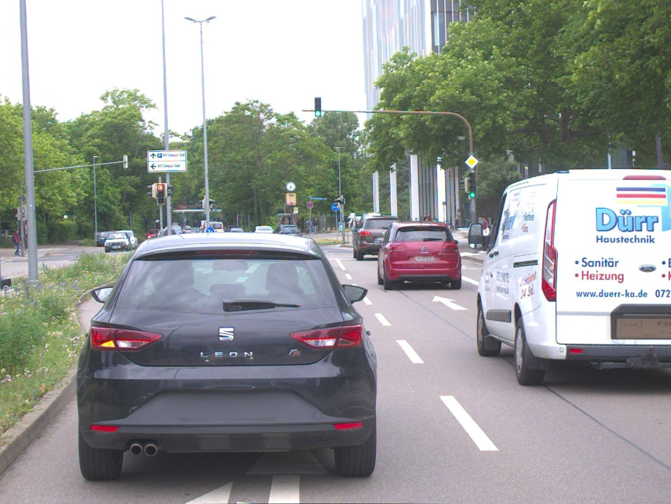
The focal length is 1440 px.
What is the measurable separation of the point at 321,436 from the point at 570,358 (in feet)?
16.9

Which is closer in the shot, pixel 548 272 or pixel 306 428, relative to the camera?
pixel 306 428

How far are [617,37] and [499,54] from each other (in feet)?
89.9

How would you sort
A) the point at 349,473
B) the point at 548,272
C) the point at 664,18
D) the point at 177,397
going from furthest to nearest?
the point at 664,18 → the point at 548,272 → the point at 349,473 → the point at 177,397

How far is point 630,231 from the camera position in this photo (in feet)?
39.5

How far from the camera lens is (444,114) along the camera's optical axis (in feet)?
202

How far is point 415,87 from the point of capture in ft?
214

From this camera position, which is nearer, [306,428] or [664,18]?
[306,428]

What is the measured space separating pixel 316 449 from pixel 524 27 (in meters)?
61.0

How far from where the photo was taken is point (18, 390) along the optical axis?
1187cm

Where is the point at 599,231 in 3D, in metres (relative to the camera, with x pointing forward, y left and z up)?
(12.10, -2.22, 0.17)

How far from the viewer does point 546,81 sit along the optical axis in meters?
62.7

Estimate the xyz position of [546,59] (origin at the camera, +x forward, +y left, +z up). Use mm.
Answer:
(63232, -9259, 8409)

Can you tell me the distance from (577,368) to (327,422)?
17.2ft

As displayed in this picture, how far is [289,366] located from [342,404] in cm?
33

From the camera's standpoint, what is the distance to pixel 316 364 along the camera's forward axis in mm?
7425

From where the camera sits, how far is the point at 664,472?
8866 millimetres

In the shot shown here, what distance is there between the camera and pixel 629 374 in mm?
11941

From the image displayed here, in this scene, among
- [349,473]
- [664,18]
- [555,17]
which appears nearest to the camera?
[349,473]

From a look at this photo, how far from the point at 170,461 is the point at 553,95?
2297 inches

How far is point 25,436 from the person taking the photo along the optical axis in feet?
31.8

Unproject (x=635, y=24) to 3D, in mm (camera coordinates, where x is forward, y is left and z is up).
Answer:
(40991, -8522, 6406)
